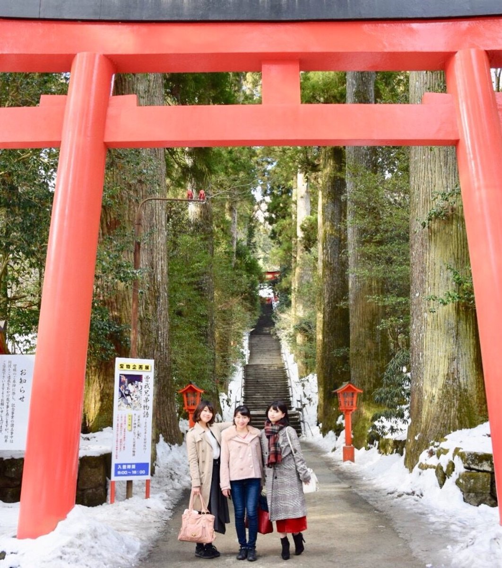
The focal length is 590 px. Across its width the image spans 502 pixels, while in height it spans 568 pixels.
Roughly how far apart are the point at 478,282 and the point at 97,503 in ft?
16.2

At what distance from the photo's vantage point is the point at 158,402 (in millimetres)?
10977

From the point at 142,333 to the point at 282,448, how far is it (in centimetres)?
505

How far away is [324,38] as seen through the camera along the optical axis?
5.79 meters

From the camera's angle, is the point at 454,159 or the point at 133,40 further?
the point at 454,159

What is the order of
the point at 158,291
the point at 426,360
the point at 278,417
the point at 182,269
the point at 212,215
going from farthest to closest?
the point at 212,215
the point at 182,269
the point at 158,291
the point at 426,360
the point at 278,417

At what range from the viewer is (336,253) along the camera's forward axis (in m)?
17.0

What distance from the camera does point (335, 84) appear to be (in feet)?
52.4

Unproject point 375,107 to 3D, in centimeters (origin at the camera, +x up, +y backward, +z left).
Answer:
(167, -561, -118)

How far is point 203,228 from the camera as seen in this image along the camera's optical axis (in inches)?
709

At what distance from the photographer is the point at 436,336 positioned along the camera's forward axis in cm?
805

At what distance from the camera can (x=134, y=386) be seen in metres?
7.46

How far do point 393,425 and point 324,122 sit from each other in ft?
24.5

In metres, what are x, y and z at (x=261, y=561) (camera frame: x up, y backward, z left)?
(-2.27, -4.85, -0.09)

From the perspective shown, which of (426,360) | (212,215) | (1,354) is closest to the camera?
(1,354)

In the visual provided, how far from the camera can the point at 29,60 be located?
19.3 feet

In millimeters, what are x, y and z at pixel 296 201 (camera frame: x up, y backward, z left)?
(4255, -30500, -2329)

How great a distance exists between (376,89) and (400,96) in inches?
73.4

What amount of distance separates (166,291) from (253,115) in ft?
21.3

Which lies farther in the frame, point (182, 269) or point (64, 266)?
point (182, 269)

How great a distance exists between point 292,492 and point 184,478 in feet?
17.4

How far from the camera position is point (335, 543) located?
17.9 ft

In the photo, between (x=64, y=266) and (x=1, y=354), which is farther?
(x=1, y=354)
